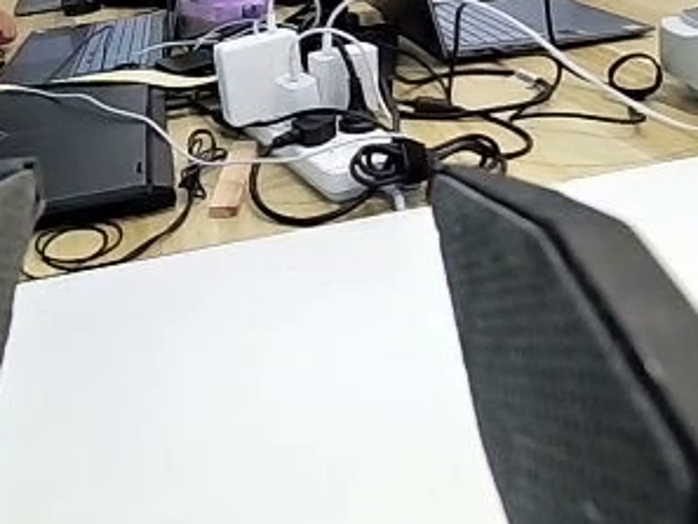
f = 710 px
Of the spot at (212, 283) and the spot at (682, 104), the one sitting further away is the spot at (682, 104).
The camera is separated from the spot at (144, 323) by 44.9cm.
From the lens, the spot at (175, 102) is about 78.5cm away.
